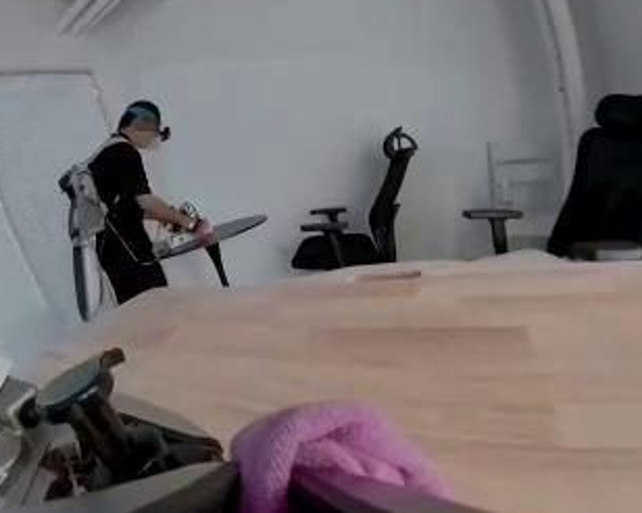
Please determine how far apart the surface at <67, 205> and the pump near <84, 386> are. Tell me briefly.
It comes to 250.6 cm.
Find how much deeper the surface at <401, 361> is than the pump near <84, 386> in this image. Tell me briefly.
19.3 cm.
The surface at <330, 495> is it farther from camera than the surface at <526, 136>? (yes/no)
no
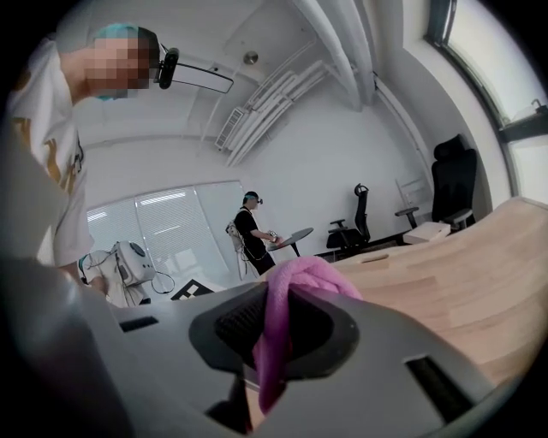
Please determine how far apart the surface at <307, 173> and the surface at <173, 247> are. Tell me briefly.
It comes to 252.3 cm.
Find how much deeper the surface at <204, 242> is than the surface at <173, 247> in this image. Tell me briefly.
35.4 cm.
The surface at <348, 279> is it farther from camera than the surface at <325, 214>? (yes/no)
no
